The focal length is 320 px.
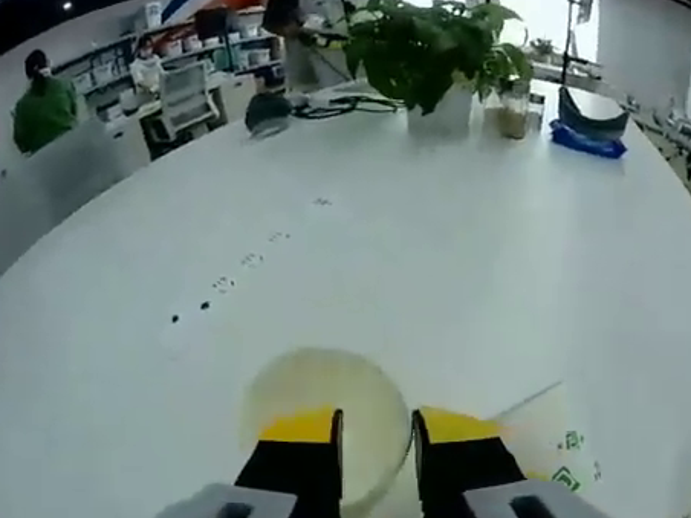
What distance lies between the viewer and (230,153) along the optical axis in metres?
0.64

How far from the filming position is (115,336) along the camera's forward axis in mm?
265

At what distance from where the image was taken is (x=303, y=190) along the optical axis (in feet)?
1.48

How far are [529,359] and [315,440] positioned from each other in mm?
191

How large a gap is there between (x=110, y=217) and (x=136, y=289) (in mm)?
288

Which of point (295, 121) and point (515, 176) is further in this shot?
point (295, 121)

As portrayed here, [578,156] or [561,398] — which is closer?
[561,398]

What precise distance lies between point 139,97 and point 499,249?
3.99 m

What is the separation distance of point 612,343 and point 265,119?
0.74 metres

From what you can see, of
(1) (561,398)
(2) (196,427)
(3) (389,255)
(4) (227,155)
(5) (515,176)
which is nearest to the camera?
(1) (561,398)

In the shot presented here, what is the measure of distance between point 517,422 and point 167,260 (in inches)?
15.24

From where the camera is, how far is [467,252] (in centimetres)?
30.6

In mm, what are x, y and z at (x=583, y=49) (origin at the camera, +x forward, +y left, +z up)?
(3178, -3575, 3282)

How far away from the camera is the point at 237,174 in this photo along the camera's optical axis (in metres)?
0.53

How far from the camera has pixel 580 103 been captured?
2.968 ft

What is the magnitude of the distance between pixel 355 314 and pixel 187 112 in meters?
2.70

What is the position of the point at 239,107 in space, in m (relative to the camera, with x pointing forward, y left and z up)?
(2.606, 0.990, 1.361)

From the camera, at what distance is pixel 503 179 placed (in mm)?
423

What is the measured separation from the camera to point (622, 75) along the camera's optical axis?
2946 millimetres

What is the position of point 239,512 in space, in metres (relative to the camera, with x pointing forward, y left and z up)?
(0.052, 0.025, -0.055)

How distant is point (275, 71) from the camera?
4.90 m

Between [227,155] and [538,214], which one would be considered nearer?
[538,214]

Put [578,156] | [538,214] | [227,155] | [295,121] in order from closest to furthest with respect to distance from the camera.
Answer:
[538,214] → [578,156] → [227,155] → [295,121]
